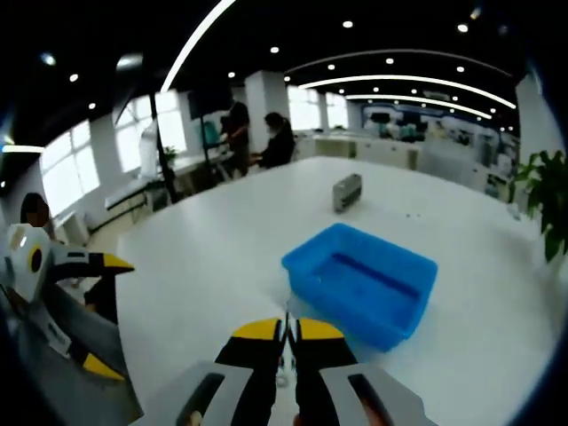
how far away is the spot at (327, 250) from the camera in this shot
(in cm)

27.9

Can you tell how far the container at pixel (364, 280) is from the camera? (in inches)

9.5

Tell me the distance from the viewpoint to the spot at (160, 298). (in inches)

9.2

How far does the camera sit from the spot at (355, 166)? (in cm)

84.4

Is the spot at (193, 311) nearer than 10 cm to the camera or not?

no

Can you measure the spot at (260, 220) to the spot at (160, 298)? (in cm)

27.5

